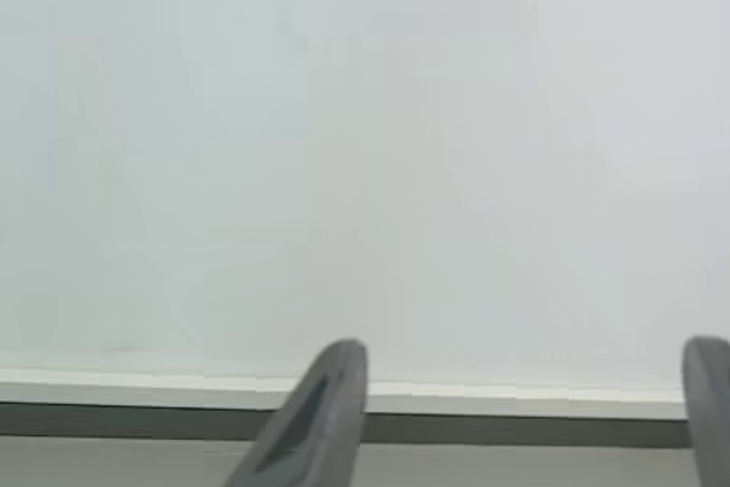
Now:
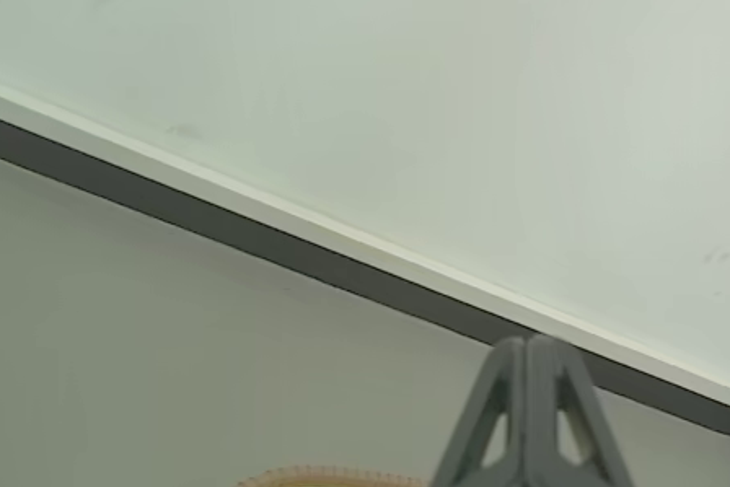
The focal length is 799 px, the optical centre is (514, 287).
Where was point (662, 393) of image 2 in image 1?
hidden
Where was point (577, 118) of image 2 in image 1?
[513, 198]
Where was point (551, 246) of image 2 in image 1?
[540, 330]
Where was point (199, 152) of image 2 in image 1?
[145, 361]
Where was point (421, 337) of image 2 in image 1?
[440, 464]
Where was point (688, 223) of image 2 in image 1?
[674, 260]
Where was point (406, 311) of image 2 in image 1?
[418, 441]
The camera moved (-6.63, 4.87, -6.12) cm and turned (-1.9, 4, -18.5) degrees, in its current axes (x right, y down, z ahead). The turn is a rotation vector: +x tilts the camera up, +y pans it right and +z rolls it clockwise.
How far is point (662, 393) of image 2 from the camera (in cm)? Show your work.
Same point in image 1: hidden, so can't triangulate
Depth by eye ≈ 85.6 cm
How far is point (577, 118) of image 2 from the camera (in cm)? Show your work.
Same point in image 1: (513, 198)
Lens distortion: small
With the camera's turn undone = (513, 198) rotated by (1.9, -4, 18.5) degrees = (491, 167)
Shift in x = 491 - 577 = -86 px
Pixels from centre = 491 - 514 = -23 px
Depth = (focal length × move right - pixels from centre × move ahead) / shift = (799 × (-6.63) - (-23) × (-6.12)) / (-86) = (-5297.37 - 140.76) / (-86) = -5438.13 / (-86) = 63.2 cm
